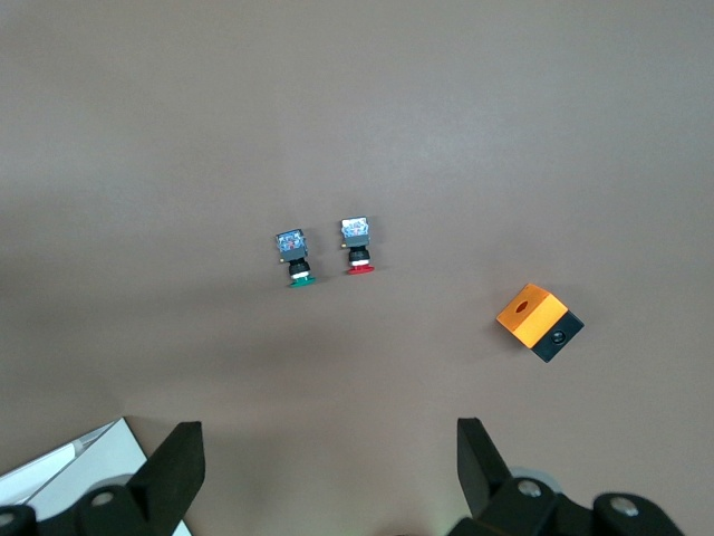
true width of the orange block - 70 mm
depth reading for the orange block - 561 mm
